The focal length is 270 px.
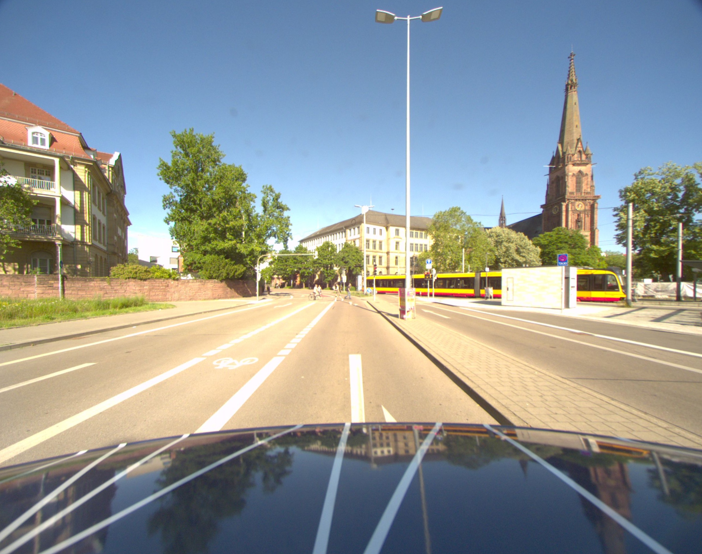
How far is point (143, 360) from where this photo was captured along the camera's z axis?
634 cm

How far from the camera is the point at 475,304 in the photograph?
2277 centimetres

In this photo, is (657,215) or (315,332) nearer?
(315,332)

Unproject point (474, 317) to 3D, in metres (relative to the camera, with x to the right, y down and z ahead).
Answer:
(6.37, 2.12, 13.88)

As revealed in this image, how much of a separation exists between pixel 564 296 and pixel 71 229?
46028mm

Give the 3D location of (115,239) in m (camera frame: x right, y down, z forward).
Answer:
(-35.49, -5.54, 40.45)

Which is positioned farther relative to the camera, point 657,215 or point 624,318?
point 657,215

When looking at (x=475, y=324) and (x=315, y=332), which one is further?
(x=475, y=324)

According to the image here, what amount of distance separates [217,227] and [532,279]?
3180cm

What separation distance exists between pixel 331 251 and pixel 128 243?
48050 millimetres

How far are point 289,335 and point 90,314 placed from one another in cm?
1190

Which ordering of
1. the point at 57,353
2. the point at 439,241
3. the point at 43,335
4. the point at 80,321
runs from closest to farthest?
the point at 57,353 < the point at 43,335 < the point at 80,321 < the point at 439,241

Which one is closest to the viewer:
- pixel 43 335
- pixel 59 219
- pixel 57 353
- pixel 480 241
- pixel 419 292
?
pixel 57 353

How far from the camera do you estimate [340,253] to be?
70.3 m

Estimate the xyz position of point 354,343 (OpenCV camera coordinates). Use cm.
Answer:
(9, 192, 761)

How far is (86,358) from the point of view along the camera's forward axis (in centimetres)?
670

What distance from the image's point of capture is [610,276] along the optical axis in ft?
83.8

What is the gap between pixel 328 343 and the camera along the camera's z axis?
309 inches

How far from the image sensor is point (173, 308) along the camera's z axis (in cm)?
1853

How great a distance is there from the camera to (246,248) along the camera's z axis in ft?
108

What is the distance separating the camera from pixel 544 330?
1004 cm

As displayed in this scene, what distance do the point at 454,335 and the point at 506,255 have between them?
66.5 meters

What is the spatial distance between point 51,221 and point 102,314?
98.8ft
